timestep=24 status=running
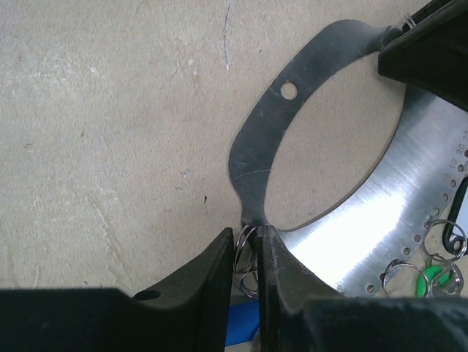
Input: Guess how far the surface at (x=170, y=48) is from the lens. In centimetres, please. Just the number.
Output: 14.8
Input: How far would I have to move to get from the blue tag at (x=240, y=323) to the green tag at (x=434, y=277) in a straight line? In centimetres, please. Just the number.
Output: 11.4
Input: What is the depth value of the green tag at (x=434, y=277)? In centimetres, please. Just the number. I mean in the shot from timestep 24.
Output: 16.8
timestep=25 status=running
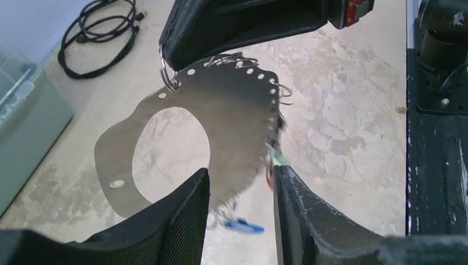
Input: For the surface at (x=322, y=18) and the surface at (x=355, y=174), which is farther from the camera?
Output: surface at (x=355, y=174)
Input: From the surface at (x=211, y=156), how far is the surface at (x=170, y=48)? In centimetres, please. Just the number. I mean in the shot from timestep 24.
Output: 5.3
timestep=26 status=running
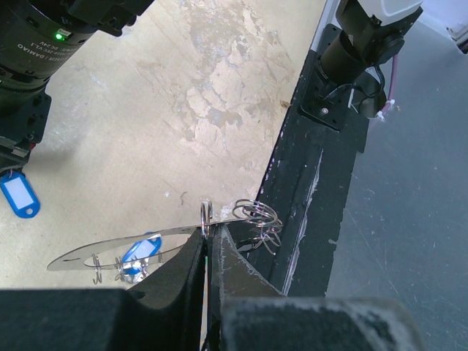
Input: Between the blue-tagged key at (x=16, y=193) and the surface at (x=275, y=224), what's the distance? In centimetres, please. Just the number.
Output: 27.0
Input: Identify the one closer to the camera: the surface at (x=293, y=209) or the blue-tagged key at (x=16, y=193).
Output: blue-tagged key at (x=16, y=193)
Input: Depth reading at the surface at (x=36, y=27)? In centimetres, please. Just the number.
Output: 16.3
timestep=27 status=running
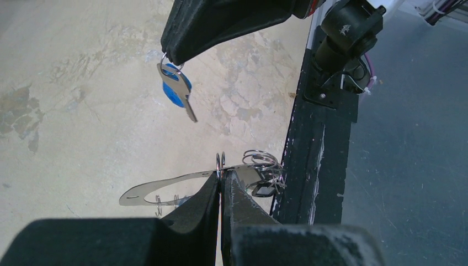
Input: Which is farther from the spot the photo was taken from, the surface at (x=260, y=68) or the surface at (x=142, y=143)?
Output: surface at (x=260, y=68)
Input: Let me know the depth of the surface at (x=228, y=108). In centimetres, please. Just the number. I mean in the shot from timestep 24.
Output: 15.2
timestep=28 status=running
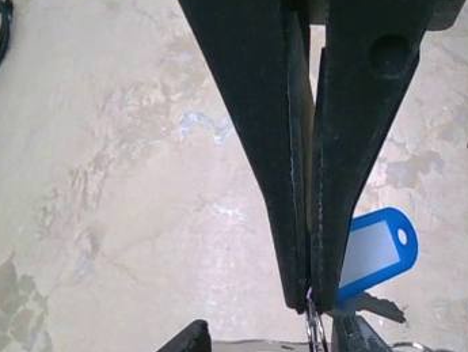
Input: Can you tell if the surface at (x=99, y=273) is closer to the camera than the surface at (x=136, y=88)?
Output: Yes.
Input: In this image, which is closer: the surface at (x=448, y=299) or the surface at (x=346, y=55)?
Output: surface at (x=346, y=55)
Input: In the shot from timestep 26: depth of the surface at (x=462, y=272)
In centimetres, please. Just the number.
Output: 43.2
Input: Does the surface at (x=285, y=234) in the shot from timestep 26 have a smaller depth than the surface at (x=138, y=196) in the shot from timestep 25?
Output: Yes.
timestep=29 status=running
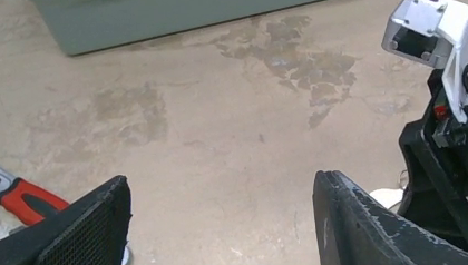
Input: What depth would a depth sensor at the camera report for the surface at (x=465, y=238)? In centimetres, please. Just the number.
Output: 30.2
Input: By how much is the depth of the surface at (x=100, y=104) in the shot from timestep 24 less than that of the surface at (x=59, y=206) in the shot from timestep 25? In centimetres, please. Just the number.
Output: 34.4
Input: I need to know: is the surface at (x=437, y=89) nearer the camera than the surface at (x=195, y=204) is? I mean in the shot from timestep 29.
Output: Yes.
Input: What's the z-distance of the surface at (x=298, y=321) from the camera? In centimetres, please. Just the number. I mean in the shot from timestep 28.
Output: 43.8
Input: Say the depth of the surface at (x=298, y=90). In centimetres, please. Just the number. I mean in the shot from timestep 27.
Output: 46.2
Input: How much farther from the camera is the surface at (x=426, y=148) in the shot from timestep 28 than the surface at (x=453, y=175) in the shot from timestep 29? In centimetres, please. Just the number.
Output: 18.4
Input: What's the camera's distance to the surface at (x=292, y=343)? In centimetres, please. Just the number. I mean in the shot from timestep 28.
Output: 43.2
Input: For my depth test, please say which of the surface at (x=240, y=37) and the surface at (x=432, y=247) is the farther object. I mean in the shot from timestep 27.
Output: surface at (x=240, y=37)
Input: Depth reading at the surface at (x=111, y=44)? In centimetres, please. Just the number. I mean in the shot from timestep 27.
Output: 43.7
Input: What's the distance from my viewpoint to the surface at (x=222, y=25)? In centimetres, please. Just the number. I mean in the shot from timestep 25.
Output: 14.6
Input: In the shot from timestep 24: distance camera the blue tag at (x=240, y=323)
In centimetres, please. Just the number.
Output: 15.4
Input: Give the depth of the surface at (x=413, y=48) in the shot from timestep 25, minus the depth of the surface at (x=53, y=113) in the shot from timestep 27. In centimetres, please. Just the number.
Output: 11.9
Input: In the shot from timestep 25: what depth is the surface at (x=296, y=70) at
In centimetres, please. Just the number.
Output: 52.6
